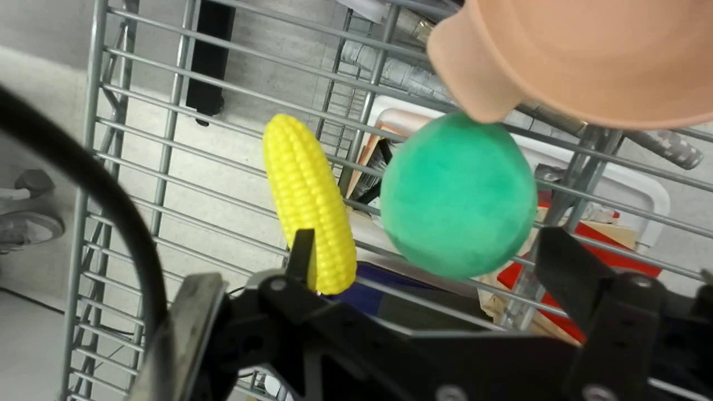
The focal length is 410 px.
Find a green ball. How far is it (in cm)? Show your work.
Position in the image: (458, 197)
Edges: (412, 134), (504, 263)
Span in the image = √((504 - 412)² + (263 - 134)²) = 158 px
Physical span ≈ 6.8 cm
Distance = focal length × physical span / span in the image = 410 × 6.8 / 158 = 17.6 cm
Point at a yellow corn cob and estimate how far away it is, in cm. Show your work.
Position in the image: (309, 206)
Edges: (280, 114), (339, 293)
Span in the image = √((339 - 280)² + (293 - 114)²) = 188 px
Physical span ≈ 9.4 cm
Distance = focal length × physical span / span in the image = 410 × 9.4 / 188 = 20.5 cm
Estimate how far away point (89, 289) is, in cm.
28.4
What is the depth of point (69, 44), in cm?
100.7
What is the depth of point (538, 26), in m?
0.168
